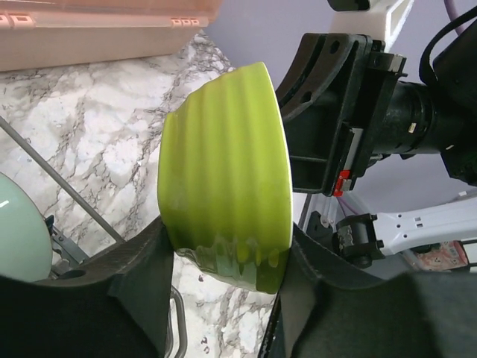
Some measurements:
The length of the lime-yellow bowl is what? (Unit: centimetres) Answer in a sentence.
A ruler laid along the lime-yellow bowl would read about 9cm.

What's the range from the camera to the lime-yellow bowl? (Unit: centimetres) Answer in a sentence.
The camera depth at the lime-yellow bowl is 10cm.

